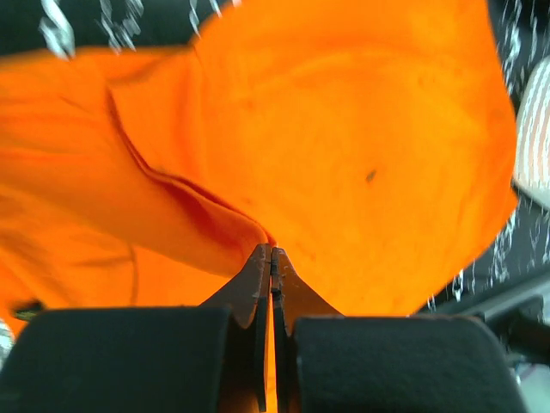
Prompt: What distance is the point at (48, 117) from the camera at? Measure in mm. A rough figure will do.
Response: 200

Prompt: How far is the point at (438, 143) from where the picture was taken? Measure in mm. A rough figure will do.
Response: 396

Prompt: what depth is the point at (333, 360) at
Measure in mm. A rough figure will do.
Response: 31

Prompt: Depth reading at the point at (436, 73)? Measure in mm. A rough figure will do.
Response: 382

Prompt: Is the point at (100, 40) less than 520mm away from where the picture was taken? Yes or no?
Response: yes

